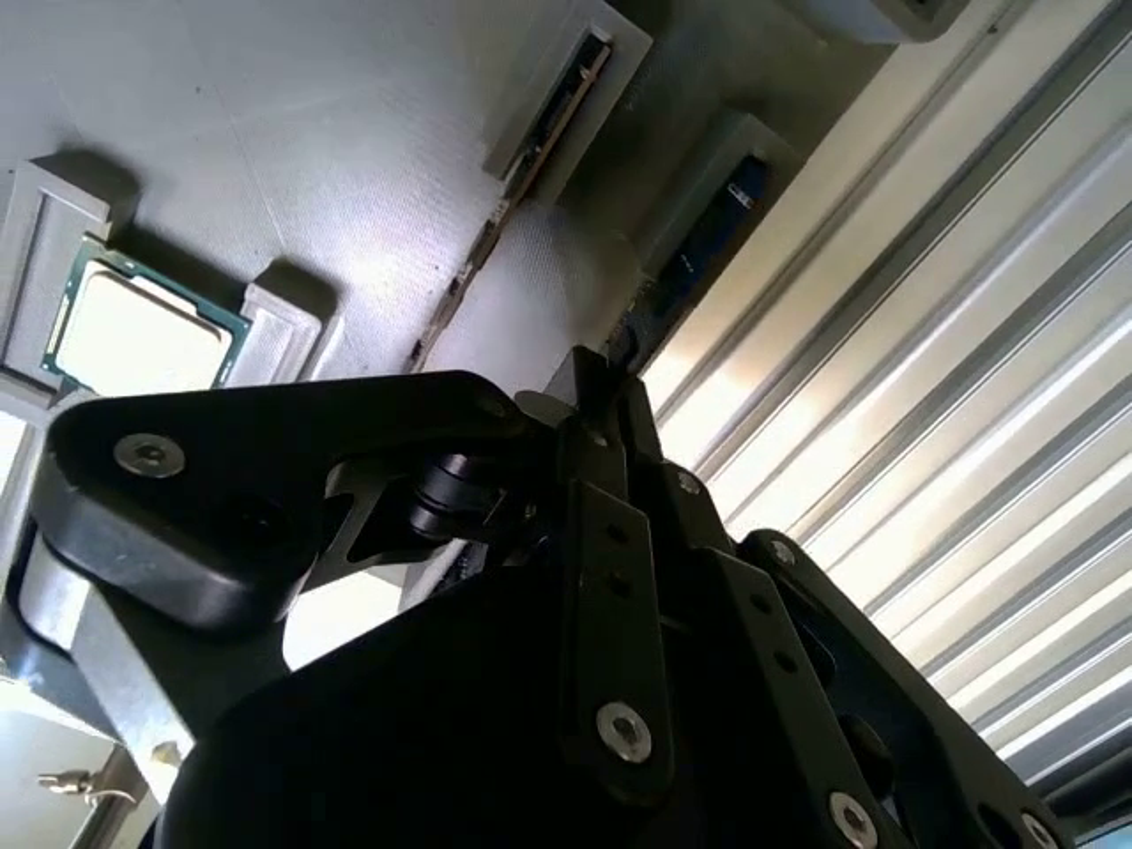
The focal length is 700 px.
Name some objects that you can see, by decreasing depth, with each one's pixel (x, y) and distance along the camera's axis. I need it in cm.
- gray plastic holder: [285, 342]; 16.0 cm
- gray plastic holder: [59, 198]; 14.2 cm
- gray plastic holder: [733, 135]; 13.0 cm
- gray plastic holder: [552, 41]; 12.6 cm

